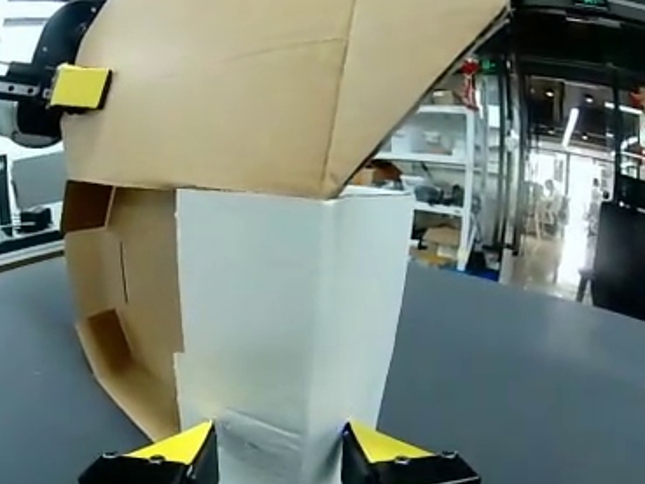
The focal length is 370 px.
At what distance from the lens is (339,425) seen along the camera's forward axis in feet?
0.313

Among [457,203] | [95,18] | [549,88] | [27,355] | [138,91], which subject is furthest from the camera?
[549,88]

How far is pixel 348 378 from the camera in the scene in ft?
0.306

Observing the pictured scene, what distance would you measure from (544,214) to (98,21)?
14.424 feet

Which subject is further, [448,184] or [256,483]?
[448,184]

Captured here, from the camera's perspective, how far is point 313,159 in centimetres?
7.4

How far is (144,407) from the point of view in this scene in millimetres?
194

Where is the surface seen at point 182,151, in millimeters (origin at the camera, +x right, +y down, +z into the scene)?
(-41, -29, 104)

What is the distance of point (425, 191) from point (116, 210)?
265.7 centimetres

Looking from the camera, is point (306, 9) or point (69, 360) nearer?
point (306, 9)

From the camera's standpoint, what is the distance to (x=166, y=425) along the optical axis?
0.593ft

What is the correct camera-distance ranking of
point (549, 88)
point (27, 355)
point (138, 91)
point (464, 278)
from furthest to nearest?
point (549, 88), point (464, 278), point (27, 355), point (138, 91)

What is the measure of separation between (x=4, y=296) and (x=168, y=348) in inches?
14.70

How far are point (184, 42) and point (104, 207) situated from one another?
16.0cm

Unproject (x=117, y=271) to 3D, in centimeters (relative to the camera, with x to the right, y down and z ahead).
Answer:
(-14.4, 1.7, 23.2)

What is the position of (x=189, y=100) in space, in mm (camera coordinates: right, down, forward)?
(-40, -45, 104)

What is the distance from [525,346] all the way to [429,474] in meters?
0.288

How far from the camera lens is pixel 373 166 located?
2923 mm

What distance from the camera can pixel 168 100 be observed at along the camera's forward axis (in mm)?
112

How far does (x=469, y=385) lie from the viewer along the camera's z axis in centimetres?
23.9

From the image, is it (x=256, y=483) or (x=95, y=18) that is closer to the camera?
(x=256, y=483)

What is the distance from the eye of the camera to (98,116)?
0.498 feet

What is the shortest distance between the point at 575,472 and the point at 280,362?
19.1cm
